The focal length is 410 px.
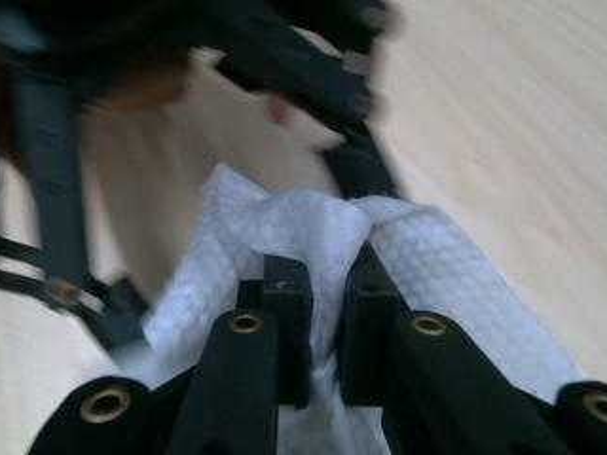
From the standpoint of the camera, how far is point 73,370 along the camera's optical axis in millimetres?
130

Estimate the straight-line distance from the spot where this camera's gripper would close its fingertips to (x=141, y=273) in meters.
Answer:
0.07

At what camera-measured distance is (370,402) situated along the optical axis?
0.08m

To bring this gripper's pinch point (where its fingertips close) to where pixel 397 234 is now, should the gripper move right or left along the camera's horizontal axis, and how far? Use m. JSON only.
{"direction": "right", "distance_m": 0.021}

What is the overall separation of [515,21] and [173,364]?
0.25 metres

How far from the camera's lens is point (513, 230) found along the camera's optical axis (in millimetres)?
168

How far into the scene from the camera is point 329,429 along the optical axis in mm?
83

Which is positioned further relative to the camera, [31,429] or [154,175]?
[154,175]

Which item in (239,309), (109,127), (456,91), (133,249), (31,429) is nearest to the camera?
(239,309)

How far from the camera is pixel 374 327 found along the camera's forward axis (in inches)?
2.96

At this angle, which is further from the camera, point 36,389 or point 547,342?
point 36,389

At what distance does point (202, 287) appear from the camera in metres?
0.10

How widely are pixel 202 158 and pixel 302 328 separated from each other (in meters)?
0.12

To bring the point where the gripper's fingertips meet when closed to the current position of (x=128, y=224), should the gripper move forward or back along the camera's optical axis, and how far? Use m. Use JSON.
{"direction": "forward", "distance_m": 0.044}

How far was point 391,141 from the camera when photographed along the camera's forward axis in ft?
0.61

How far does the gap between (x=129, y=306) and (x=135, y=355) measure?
14 millimetres

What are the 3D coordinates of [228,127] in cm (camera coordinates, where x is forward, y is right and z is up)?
(18.3, -3.4, 4.5)

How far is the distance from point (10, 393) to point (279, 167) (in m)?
0.13

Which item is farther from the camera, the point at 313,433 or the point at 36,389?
the point at 36,389

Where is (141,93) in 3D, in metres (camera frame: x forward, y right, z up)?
(0.123, -0.050, 0.041)

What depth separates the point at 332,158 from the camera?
119 millimetres

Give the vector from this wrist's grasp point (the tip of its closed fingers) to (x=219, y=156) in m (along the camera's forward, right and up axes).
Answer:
(0.062, -0.036, 0.039)

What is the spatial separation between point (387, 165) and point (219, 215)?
0.166 feet

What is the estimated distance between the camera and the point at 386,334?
0.08 m

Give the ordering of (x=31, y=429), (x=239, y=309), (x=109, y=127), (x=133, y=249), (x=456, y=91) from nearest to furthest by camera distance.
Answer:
(x=239, y=309)
(x=31, y=429)
(x=133, y=249)
(x=109, y=127)
(x=456, y=91)

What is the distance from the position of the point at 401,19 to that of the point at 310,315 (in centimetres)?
20.4

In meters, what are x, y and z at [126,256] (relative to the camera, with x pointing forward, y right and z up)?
(0.150, -0.067, -0.011)
